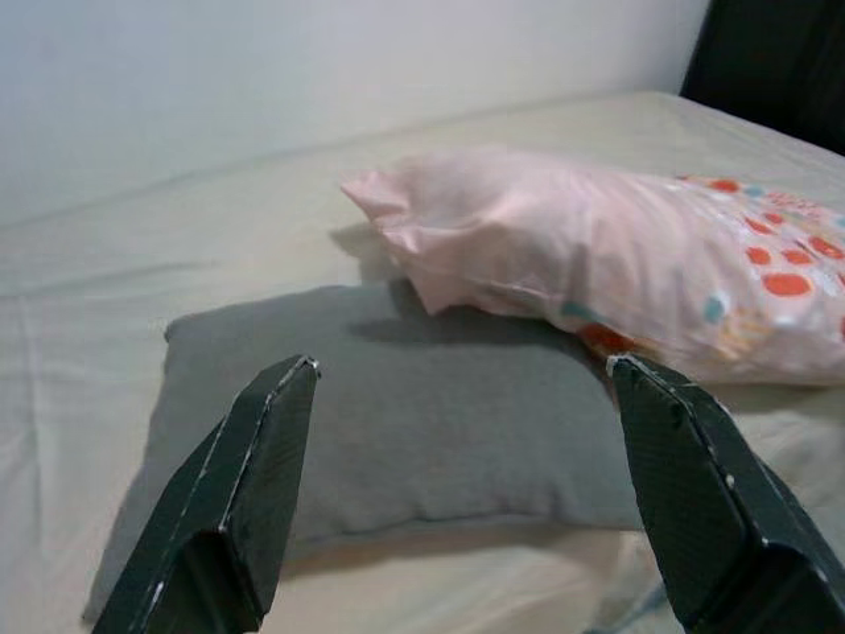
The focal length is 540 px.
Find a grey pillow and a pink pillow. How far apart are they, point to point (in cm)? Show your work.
Grey pillow: pixel (465, 416), depth ≈ 39.5 cm
Pink pillow: pixel (714, 278), depth ≈ 44.8 cm
Gap across the image ≈ 23.5 cm
Depth gap = 44.8 − 39.5 = 5.3 cm
Total distance = √(gap across the image² + depth gap²) = √(23.5² + 5.3²) = 24.1 cm
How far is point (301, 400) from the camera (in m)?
0.10
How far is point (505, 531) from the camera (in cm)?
42.3
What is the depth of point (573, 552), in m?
0.43
